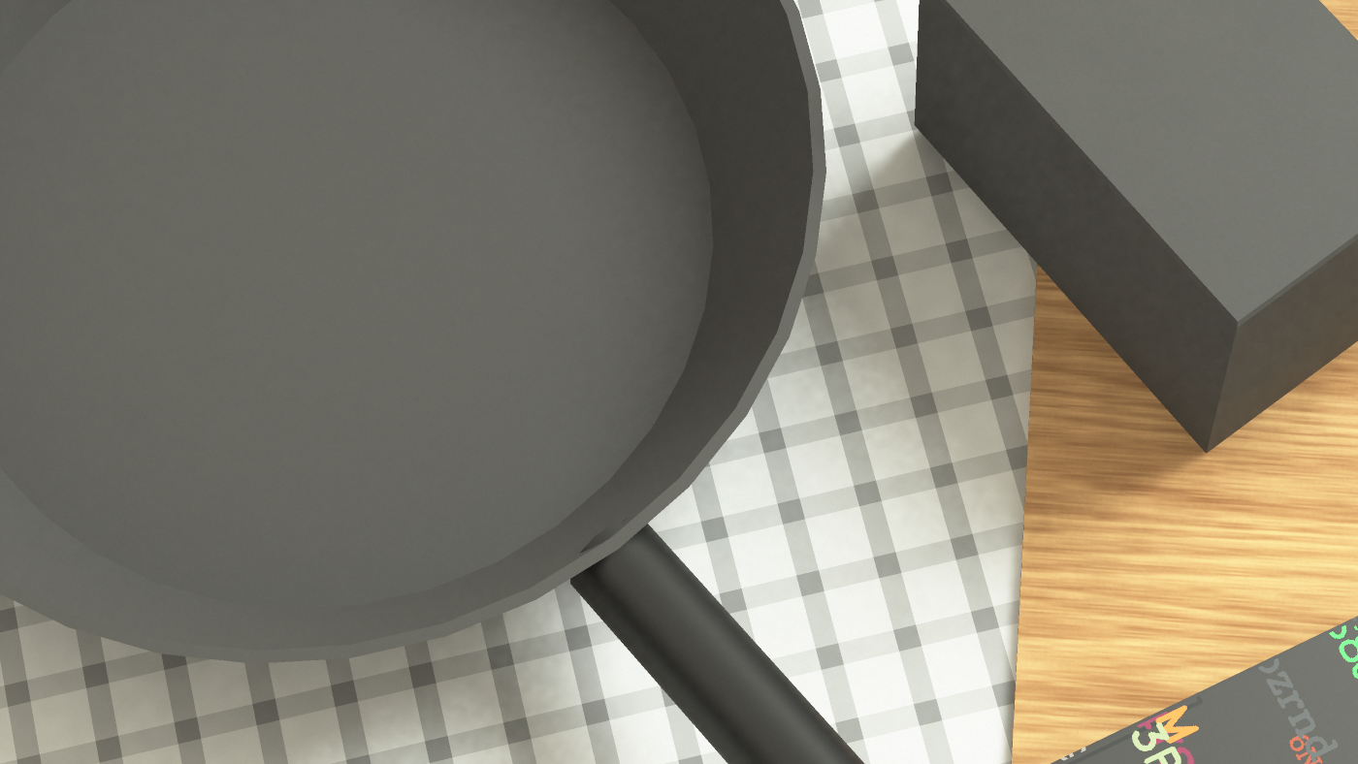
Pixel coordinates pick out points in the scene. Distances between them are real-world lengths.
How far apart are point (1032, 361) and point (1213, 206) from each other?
81 millimetres

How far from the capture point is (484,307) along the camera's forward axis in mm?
850

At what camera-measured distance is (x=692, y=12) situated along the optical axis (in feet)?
2.82

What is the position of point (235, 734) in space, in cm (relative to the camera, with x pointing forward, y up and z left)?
(81.6, -8.0, 10.0)

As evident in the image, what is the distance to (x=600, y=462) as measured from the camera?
83.3cm

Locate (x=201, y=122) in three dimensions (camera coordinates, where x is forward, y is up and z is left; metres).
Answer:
(0.872, 0.063, 0.116)

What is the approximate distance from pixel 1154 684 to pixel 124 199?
0.887 ft

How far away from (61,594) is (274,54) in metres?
0.16

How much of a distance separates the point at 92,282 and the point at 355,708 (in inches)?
4.90

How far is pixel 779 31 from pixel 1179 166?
4.22 inches

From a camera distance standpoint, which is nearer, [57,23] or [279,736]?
[279,736]

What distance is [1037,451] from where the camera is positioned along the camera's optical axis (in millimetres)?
831

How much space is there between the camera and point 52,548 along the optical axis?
0.82 m

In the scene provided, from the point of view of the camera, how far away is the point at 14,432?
84.3 cm

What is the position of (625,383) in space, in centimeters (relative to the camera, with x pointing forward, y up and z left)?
(84.1, 0.0, 1.3)

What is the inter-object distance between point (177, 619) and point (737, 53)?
0.612 ft

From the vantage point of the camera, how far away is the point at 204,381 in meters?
0.85

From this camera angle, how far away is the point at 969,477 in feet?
2.73

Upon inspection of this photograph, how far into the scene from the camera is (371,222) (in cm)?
86.0
